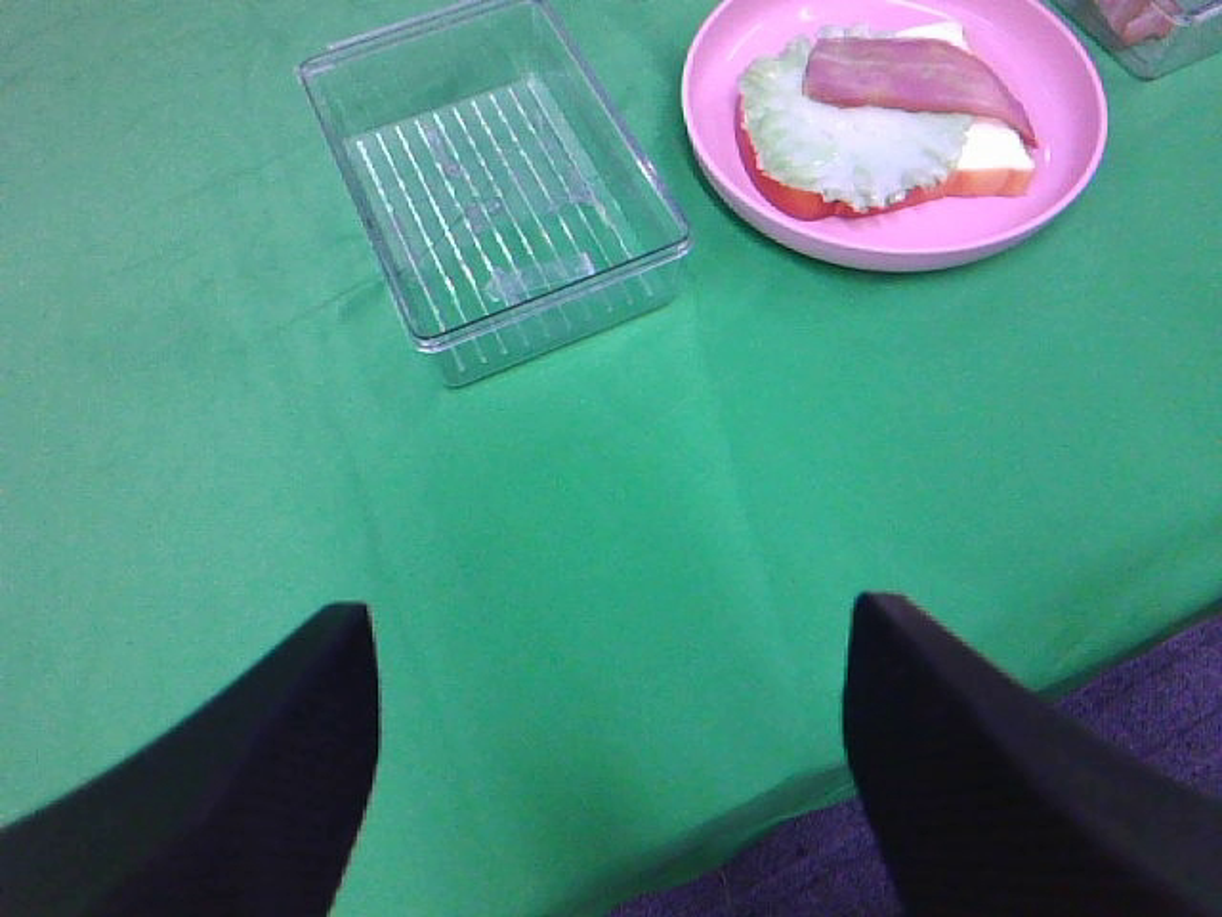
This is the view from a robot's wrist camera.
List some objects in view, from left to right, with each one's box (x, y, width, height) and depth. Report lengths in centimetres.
clear plastic container: [298, 0, 391, 386], 48.8 cm
pink plate: [682, 0, 425, 271], 49.4 cm
toy bacon strip: [804, 36, 233, 109], 47.9 cm

